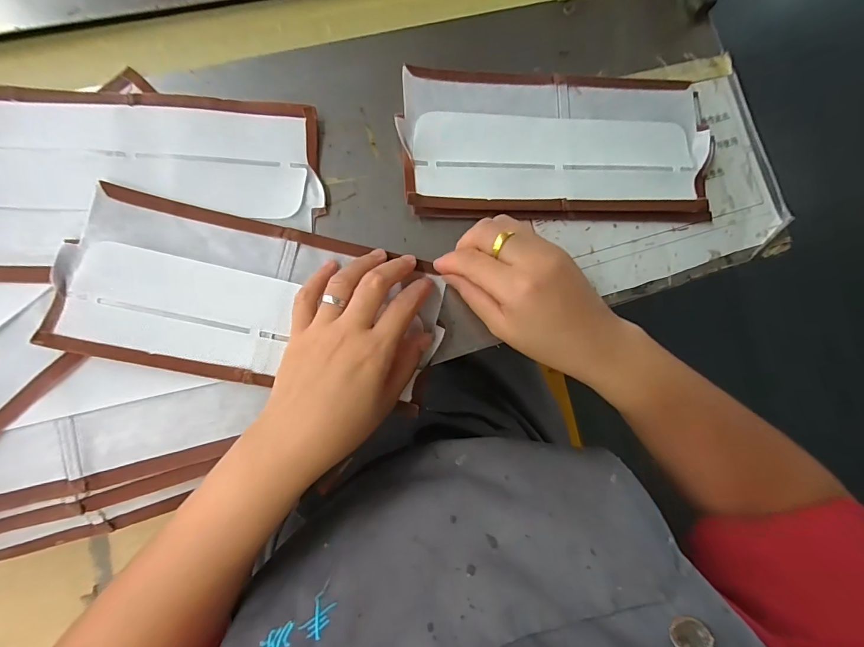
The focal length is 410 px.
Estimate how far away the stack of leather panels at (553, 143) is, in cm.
30.3
